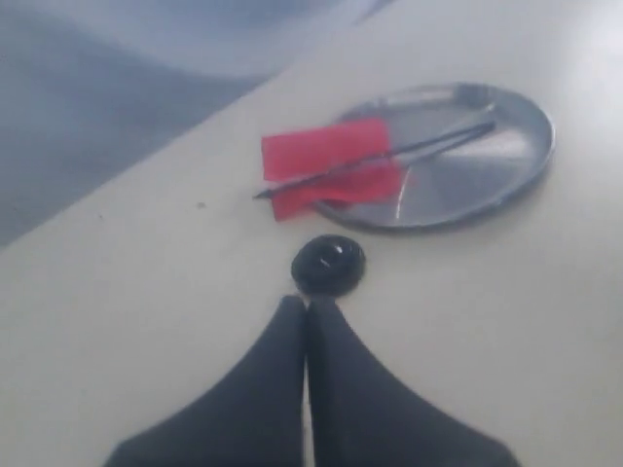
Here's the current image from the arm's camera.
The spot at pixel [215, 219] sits 54.7 cm from the camera.
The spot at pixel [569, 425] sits 28.0 cm from the camera.
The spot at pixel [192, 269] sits 48.6 cm from the camera.
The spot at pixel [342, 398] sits 6.9 cm from the camera.
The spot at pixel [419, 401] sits 6.9 cm from the camera.
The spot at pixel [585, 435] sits 27.4 cm from the camera.
